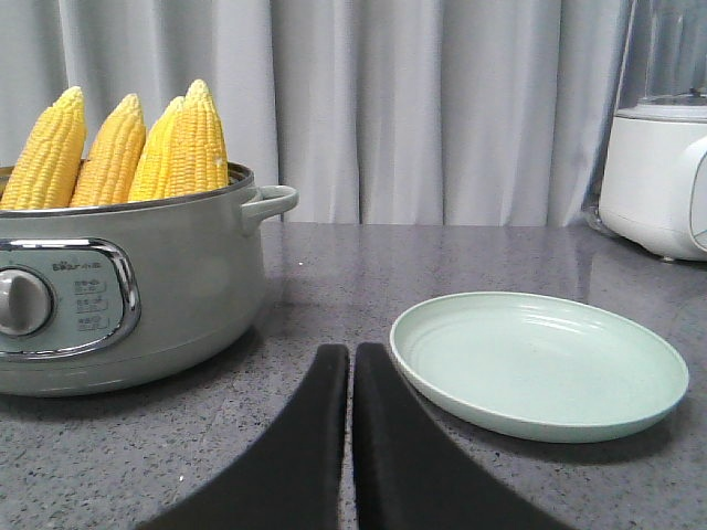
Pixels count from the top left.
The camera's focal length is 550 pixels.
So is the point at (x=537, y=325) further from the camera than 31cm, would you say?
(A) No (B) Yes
B
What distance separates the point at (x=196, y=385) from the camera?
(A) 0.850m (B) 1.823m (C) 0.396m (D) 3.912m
C
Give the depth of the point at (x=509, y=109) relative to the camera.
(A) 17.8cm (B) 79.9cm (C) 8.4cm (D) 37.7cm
B
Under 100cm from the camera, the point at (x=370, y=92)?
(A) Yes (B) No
A
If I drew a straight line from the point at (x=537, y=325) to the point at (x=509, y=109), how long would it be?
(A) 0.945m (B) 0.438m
B
